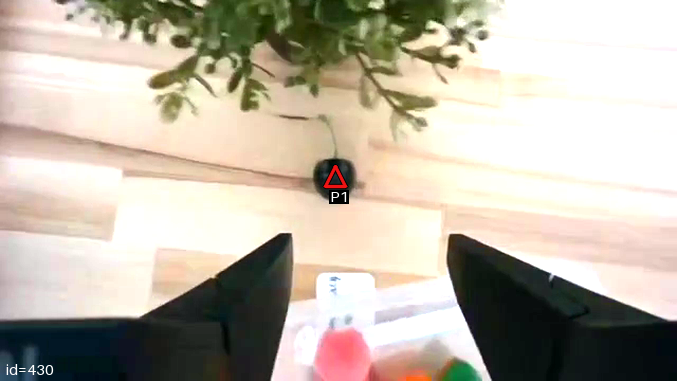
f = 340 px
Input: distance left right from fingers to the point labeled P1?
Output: Left: 14 mm
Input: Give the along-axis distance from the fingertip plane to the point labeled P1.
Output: About 96 mm
